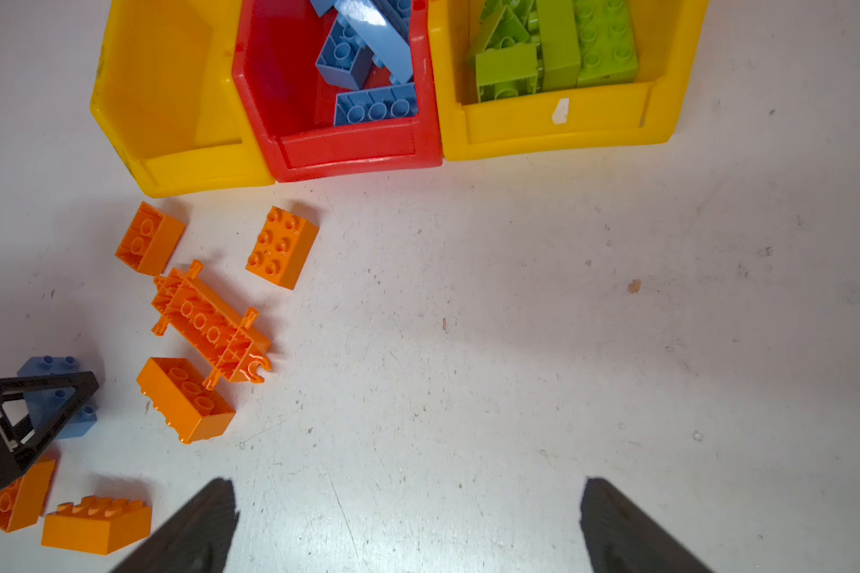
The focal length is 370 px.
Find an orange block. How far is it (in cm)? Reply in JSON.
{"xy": [155, 231], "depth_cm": 30.0}
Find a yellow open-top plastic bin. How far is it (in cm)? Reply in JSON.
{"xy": [630, 113], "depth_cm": 19.1}
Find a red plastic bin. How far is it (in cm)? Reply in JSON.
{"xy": [289, 99], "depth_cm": 26.2}
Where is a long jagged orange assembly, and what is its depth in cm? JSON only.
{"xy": [222, 335], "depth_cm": 26.2}
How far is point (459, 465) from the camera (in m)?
0.221
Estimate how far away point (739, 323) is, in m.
0.193
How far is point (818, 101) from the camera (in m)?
0.200
